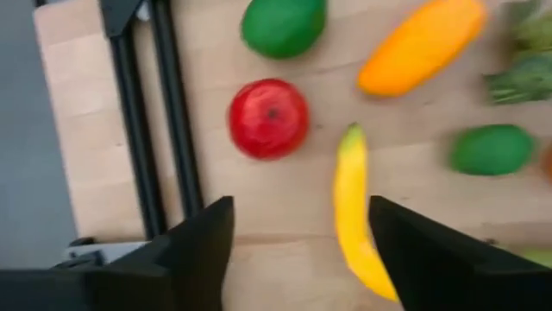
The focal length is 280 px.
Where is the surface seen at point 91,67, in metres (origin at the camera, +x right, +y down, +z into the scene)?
(-0.226, -0.109, 0.335)

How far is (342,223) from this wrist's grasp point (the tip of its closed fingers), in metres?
0.184

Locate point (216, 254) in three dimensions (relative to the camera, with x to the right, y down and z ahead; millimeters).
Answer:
(-18, 28, 80)

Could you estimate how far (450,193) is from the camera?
0.288 m

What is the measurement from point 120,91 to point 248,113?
17.7cm

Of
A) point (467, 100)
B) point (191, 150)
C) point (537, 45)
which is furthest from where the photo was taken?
point (191, 150)

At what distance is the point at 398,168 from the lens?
29.5cm

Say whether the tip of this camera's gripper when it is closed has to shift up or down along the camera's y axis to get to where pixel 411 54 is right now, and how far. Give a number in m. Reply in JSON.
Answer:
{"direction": "up", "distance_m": 0.107}

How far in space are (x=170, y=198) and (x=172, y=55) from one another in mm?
166

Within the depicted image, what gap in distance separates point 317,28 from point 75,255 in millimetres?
394

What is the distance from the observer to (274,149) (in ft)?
0.836

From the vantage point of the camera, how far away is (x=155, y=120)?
33.6 centimetres

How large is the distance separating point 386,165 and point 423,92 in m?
0.083

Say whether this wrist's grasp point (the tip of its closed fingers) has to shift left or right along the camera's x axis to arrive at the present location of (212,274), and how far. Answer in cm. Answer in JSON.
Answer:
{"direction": "left", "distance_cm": 2.9}

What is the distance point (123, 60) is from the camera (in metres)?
0.314

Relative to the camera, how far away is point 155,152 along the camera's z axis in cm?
33.9

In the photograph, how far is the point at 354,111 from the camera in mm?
296

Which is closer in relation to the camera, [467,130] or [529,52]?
[529,52]

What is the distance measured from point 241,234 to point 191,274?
27.8 cm

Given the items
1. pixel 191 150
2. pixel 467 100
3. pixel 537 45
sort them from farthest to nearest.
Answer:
pixel 191 150 > pixel 467 100 > pixel 537 45

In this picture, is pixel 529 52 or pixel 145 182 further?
pixel 145 182

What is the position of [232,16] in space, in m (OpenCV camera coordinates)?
(-0.051, -0.156, 0.307)

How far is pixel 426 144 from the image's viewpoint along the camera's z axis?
0.288 m

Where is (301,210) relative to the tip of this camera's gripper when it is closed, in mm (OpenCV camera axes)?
(16, 40, 208)

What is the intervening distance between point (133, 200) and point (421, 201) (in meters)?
0.332

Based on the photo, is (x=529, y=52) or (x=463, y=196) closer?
(x=529, y=52)

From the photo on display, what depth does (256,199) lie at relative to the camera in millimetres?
326
